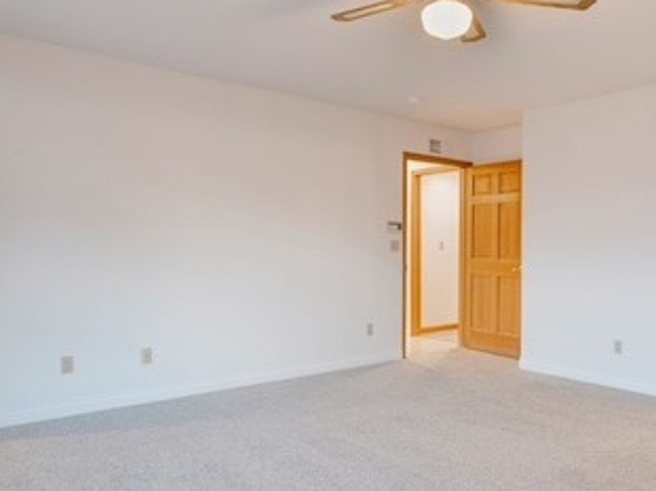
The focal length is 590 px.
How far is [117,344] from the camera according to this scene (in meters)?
4.33

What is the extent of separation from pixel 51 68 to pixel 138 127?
0.63m

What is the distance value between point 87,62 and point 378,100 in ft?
7.42

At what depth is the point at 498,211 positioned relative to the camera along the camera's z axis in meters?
6.10

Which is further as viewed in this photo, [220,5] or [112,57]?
[112,57]

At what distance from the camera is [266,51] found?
397 cm

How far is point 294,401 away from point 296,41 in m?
2.50

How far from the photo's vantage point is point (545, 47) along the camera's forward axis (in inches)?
142

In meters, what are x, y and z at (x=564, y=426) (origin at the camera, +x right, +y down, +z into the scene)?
(1.54, 1.17, 3.62)

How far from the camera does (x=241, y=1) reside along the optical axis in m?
3.15

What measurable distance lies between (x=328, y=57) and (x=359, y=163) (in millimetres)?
1641

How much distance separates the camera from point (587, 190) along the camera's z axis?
4.84m

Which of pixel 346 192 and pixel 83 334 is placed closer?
pixel 83 334

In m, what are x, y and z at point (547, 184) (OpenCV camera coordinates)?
(2.02, -0.56, 5.16)

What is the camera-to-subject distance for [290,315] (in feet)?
16.8

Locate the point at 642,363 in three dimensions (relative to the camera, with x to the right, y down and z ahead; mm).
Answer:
(2532, 949, 4429)

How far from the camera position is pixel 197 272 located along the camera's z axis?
183 inches

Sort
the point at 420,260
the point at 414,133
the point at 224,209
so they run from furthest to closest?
the point at 420,260
the point at 414,133
the point at 224,209

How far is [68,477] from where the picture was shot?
10.1ft

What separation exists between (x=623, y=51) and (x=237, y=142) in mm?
2927

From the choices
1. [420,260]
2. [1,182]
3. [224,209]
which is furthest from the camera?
[420,260]

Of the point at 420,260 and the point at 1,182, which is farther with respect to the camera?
the point at 420,260

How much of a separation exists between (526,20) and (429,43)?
65 cm
